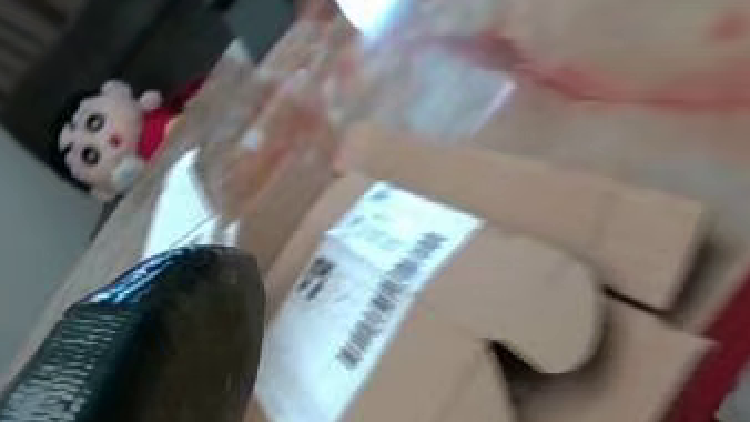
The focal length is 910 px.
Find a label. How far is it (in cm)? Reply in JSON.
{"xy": [389, 245], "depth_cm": 30.6}
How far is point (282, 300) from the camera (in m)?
0.354
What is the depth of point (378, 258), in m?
0.306
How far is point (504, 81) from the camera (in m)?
0.343
